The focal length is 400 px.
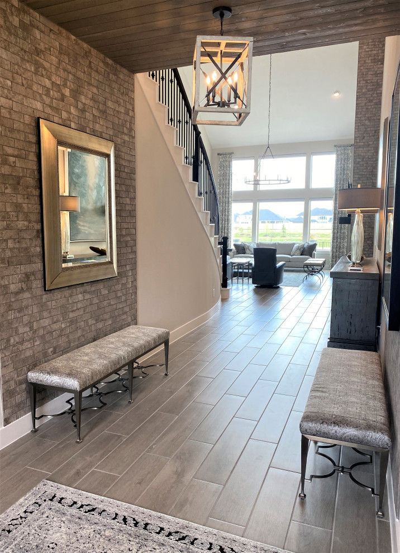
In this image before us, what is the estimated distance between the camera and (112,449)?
2.60 m

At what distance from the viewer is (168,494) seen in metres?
2.18

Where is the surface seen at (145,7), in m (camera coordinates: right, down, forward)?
(-0.36, -1.78, 2.61)

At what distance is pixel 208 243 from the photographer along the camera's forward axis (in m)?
6.25

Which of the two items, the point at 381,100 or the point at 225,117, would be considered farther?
the point at 225,117

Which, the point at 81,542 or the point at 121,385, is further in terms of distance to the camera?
the point at 121,385

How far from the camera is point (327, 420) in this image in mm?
2039

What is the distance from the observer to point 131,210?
400 cm

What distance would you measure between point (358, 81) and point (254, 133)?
197 inches

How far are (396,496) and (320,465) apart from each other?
68 cm

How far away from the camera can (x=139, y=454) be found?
2.55 metres

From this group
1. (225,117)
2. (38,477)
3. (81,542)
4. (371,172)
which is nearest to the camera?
(81,542)

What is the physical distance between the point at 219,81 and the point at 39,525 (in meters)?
2.36

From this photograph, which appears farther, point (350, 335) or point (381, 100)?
point (381, 100)

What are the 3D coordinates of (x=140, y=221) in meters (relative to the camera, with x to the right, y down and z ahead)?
(-0.63, -0.58, 4.17)

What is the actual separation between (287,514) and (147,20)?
3.22 meters

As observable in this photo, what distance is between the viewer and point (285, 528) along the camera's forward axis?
1.93 m

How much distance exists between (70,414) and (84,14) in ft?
9.63

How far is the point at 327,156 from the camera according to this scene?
12.8 m

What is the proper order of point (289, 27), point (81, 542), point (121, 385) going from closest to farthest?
point (81, 542)
point (289, 27)
point (121, 385)

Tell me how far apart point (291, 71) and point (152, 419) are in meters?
9.64

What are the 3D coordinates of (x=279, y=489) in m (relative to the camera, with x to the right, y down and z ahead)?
(0.45, 1.20, 2.23)

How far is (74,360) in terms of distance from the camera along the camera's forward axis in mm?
2920
